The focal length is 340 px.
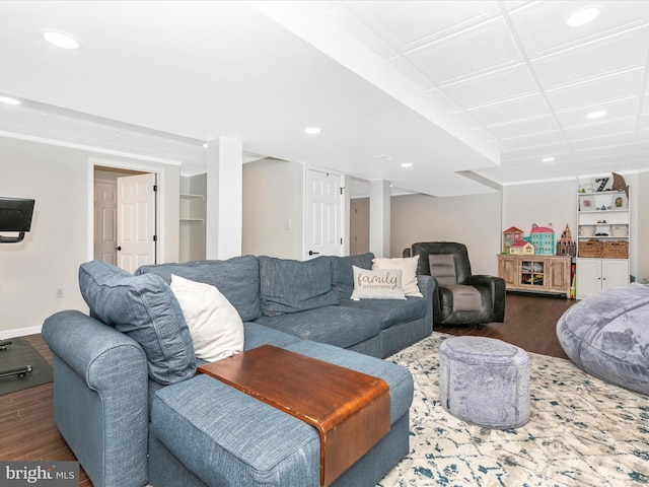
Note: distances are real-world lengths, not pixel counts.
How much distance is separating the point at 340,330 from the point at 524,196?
6453 millimetres

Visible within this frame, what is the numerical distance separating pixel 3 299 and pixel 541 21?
5.45 metres

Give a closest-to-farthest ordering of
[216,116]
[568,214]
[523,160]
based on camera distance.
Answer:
[216,116] → [523,160] → [568,214]

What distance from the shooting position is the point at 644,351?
2.38 meters

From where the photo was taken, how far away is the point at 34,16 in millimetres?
1590

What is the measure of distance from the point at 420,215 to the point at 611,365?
6.37m

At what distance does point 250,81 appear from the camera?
7.31 ft

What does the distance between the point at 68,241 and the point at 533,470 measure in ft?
16.5

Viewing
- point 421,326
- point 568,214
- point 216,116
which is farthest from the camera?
point 568,214

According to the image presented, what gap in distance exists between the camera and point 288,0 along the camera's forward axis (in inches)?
65.0

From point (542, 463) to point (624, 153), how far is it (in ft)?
16.9

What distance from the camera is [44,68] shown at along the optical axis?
2.08m

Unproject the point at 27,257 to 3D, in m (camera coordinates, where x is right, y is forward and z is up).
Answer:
(-3.41, 3.92, -0.16)

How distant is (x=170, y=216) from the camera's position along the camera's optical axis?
5.18 metres

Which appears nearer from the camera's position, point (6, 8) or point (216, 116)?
point (6, 8)

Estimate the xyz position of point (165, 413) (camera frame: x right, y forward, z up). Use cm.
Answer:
(-62, 134, -67)

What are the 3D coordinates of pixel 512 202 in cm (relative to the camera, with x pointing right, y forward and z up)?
(408, 740, 89)

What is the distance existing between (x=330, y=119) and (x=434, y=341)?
8.18 feet

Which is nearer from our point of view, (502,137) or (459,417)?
(459,417)

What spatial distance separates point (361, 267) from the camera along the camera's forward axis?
384 centimetres

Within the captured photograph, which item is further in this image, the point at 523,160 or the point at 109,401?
the point at 523,160

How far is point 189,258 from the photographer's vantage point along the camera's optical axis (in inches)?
251

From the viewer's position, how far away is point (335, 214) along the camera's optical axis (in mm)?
5371
